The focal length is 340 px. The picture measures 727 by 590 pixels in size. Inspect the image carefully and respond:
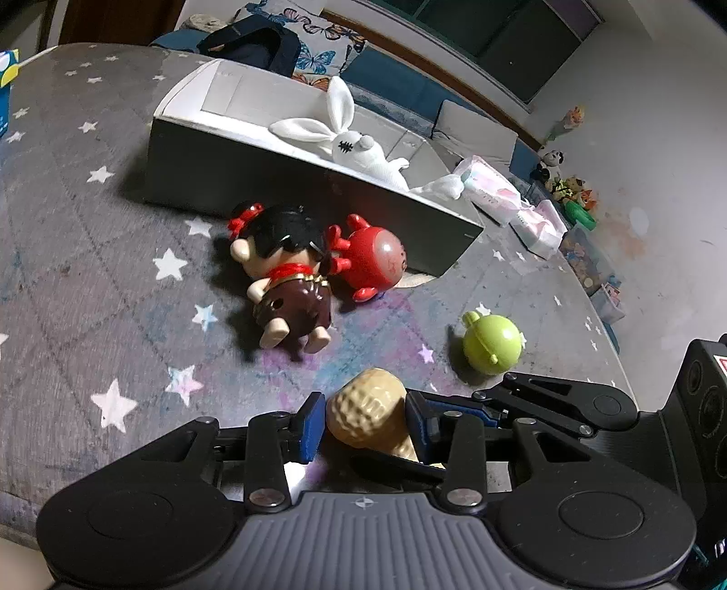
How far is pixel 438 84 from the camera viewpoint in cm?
169.9

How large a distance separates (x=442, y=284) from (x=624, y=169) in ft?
8.02

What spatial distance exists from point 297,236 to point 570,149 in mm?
2845

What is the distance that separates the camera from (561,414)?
161 mm

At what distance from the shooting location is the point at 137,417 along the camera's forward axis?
131mm

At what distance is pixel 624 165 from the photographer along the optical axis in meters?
1.68

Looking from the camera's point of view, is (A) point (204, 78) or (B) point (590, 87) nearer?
(A) point (204, 78)

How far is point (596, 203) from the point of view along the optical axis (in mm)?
1906

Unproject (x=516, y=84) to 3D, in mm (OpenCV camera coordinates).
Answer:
(1377, -2148, 2302)

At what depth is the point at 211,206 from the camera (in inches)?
8.56

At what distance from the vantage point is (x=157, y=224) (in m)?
0.20

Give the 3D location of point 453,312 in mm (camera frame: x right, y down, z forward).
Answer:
(82, -6, 310)

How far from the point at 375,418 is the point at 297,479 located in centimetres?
5.5

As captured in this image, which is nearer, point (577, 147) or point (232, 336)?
point (232, 336)

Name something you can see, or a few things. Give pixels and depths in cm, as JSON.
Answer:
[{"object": "black-haired doll", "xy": [286, 282], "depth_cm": 16.9}, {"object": "white rabbit", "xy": [359, 141], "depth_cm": 31.9}, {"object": "tan peanut-shaped toy", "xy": [368, 411], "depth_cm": 14.9}, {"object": "grey open box", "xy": [255, 182], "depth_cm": 20.8}, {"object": "green round toy", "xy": [493, 343], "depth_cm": 24.5}]

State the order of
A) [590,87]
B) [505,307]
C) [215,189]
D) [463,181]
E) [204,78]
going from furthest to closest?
[590,87], [463,181], [505,307], [204,78], [215,189]

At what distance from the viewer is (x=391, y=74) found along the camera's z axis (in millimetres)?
1577

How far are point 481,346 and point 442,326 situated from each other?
4.8cm
